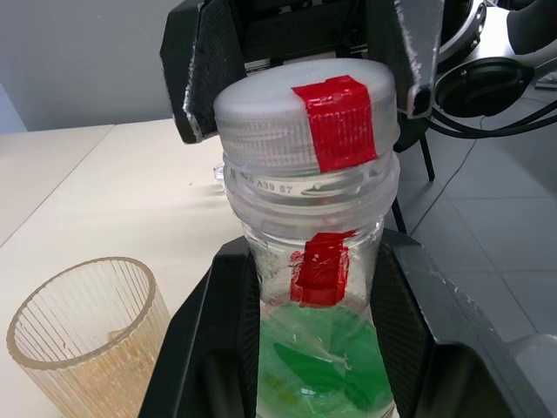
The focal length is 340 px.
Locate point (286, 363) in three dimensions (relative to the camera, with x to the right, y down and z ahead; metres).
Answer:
(0.002, 0.043, 0.095)

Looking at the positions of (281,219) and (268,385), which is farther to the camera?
(268,385)

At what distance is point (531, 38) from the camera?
240 mm

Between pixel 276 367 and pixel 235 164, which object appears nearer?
pixel 235 164

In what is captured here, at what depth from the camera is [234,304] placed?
6.5 cm

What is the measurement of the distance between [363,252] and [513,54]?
0.857 ft

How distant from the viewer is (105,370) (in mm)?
154

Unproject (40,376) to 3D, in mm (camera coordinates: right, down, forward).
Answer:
(-105, 75, 149)

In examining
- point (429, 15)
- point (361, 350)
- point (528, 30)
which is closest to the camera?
point (429, 15)

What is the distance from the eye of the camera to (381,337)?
0.080m

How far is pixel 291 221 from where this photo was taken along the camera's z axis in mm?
65

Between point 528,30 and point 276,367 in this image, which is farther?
point 528,30

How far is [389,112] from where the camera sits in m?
0.060

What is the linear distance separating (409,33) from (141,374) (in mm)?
176

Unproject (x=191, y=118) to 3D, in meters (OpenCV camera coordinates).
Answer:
(-0.016, -0.016, 0.062)

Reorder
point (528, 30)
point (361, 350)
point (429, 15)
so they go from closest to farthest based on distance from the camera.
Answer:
1. point (429, 15)
2. point (361, 350)
3. point (528, 30)

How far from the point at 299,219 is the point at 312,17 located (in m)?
0.077

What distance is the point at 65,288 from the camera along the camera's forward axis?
0.190m

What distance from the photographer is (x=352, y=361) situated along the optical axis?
0.306ft

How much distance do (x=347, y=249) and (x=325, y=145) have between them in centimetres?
2.3

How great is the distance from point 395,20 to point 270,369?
0.091 meters

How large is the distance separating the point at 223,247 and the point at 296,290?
0.020 meters

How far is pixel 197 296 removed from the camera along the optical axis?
0.224 ft
